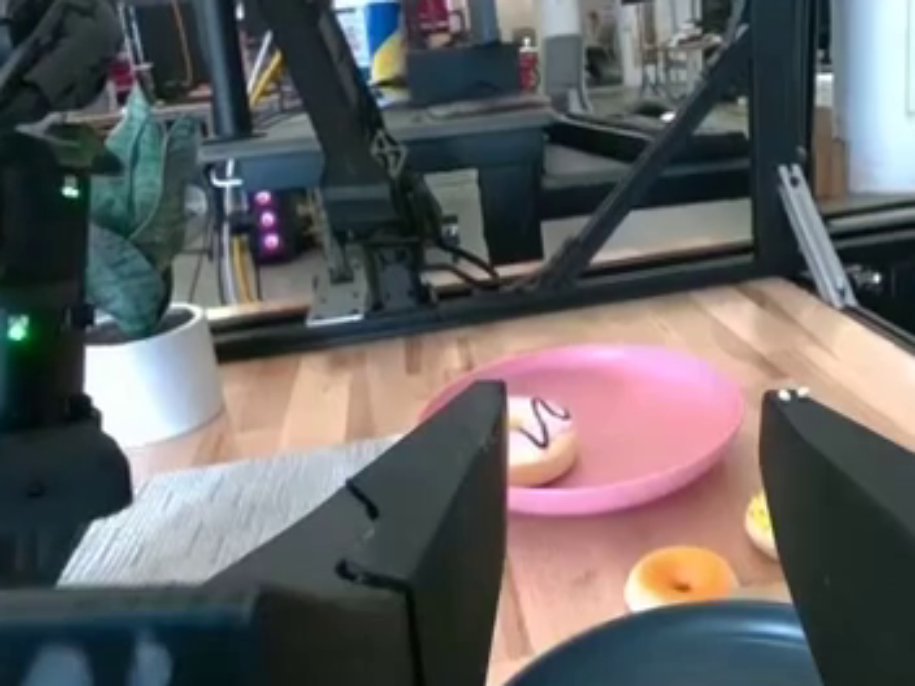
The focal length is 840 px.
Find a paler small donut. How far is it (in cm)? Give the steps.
Pixel: (684, 575)
Edge pixels: (628, 583), (728, 567)
Apparent size = √((728 − 628)² + (583 − 567)²) = 101 px
Actual size ≈ 4.4 cm
Depth = focal length × actual size ÷ apparent size = 840 × 4.4 ÷ 101 = 36.6 cm
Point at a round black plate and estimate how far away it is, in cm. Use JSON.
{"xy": [684, 669], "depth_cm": 30.0}
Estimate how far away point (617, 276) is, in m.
0.75
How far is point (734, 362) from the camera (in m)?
0.61
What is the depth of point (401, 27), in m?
1.18
